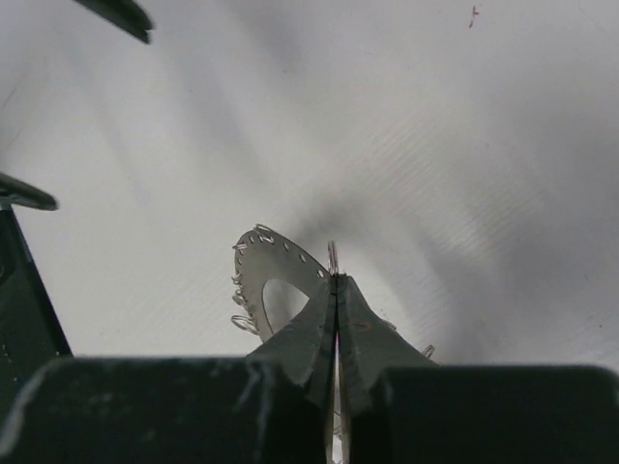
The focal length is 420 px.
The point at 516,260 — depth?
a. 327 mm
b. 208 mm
b

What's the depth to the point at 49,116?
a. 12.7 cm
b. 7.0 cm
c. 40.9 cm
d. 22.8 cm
c

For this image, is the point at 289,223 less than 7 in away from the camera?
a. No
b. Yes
a

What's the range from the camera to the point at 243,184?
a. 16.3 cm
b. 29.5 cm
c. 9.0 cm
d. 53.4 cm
b

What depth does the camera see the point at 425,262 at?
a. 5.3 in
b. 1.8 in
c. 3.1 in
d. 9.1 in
d

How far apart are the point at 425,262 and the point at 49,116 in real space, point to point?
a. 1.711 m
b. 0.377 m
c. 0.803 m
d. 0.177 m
b

